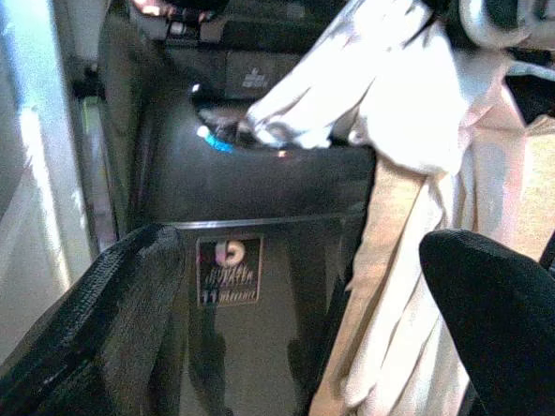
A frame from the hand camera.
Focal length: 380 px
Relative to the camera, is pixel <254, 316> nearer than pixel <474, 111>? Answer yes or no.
No
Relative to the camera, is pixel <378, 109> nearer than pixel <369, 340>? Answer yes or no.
Yes
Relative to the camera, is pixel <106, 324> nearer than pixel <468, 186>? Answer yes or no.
Yes
